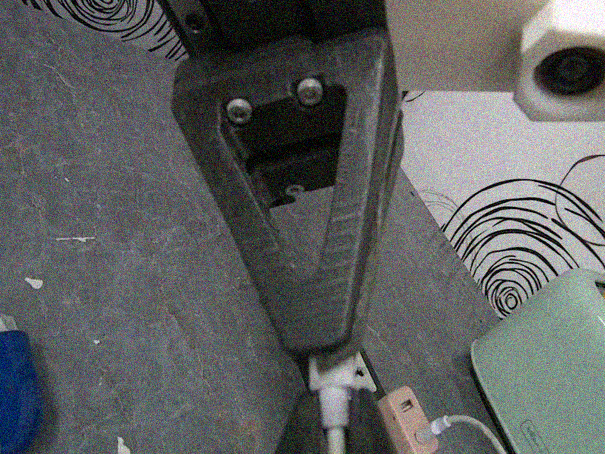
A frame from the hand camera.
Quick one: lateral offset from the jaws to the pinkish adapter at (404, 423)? Right 4.3 centimeters.
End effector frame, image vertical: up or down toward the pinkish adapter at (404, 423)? Down.
